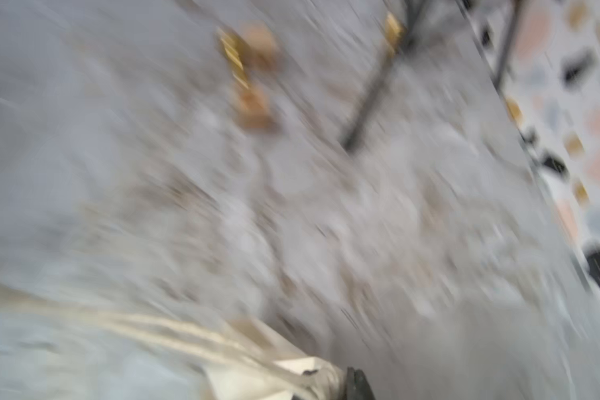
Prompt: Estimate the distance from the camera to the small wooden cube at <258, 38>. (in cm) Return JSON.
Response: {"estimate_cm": 28.9}

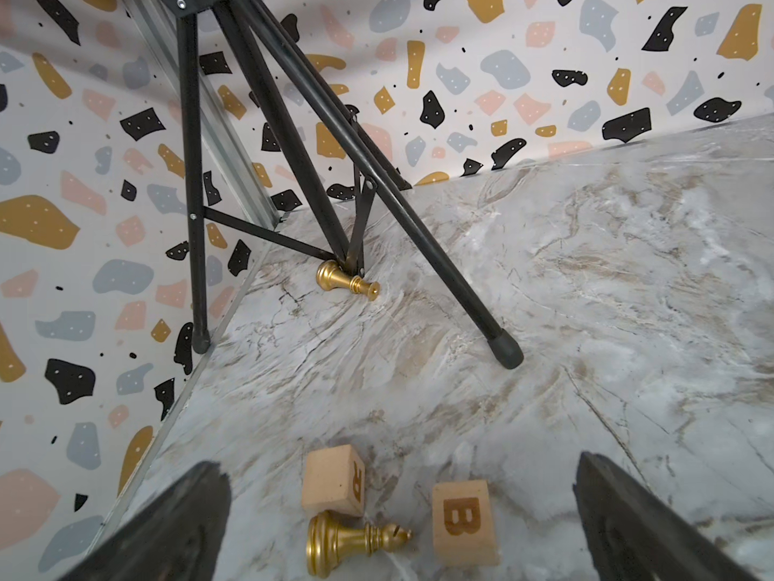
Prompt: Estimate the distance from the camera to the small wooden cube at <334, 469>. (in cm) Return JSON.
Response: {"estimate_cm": 21.5}

